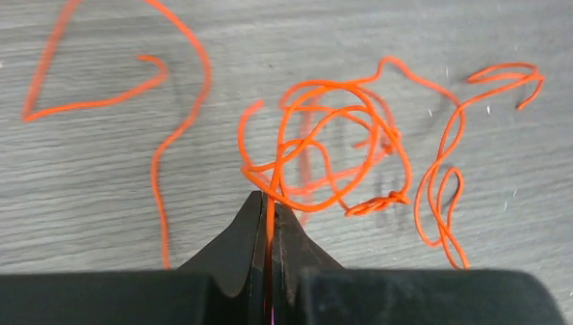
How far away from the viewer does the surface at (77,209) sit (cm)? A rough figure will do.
It's 19 centimeters away.
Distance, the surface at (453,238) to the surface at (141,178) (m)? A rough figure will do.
Somewhere around 0.17 meters.
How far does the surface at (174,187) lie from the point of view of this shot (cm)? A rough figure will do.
Approximately 19 centimeters.
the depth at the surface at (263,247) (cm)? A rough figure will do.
I'd estimate 10 centimeters.
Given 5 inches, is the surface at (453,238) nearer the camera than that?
No.
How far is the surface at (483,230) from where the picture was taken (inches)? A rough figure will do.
It's about 9 inches away.
